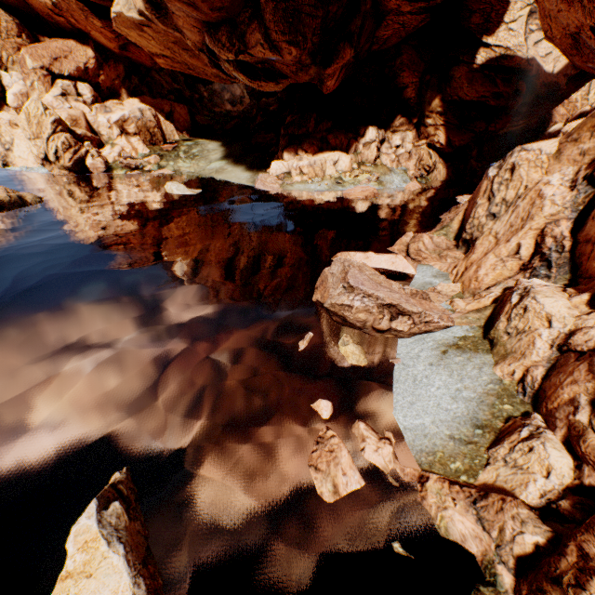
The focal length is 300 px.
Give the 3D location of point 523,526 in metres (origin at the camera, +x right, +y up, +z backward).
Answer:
(4.24, -4.29, -5.57)

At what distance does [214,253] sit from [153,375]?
10370 millimetres

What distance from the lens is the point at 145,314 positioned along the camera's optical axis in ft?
42.0

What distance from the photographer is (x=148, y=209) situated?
26.7 meters

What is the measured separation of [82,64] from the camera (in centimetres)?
4450

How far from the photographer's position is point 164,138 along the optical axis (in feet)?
161

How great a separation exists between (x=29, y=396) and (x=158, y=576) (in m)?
6.91

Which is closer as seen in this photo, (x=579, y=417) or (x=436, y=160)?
(x=579, y=417)

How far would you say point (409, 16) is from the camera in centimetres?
3209

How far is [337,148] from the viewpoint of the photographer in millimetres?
39750

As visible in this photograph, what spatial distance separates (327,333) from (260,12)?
104 ft

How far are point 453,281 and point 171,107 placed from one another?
5755cm

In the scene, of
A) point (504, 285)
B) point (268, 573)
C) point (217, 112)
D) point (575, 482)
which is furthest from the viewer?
point (217, 112)

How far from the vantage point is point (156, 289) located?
48.1ft

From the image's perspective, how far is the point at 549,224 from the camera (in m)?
11.9

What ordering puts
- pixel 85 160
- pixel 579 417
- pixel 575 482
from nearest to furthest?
pixel 575 482 < pixel 579 417 < pixel 85 160

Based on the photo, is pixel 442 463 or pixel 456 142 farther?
pixel 456 142

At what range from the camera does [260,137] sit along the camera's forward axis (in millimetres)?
45812

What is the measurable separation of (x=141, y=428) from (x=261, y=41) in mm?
34396

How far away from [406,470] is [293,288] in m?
9.58

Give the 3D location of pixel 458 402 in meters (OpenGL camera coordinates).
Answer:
(4.77, -3.09, -8.79)

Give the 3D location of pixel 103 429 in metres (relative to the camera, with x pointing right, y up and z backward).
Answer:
(-5.32, -3.64, -8.17)
